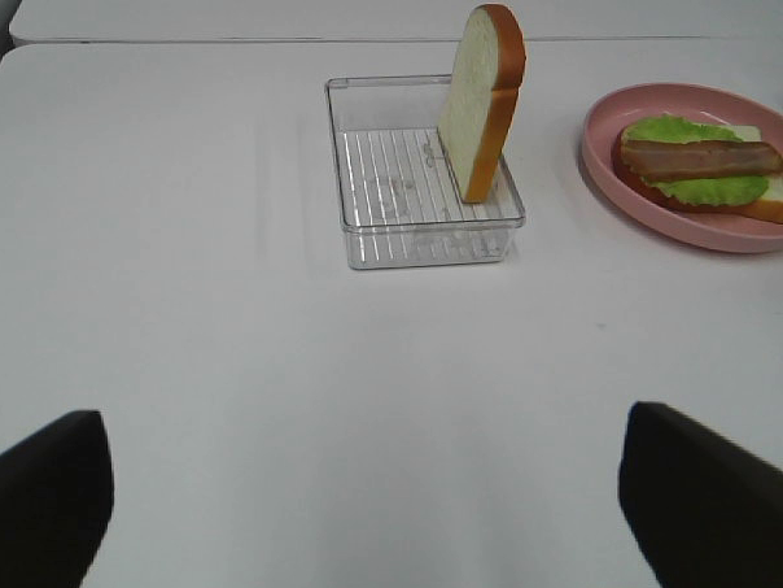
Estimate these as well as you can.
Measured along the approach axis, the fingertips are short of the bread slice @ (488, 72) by 385 mm.
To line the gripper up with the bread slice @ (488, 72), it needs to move 94 mm to the right.
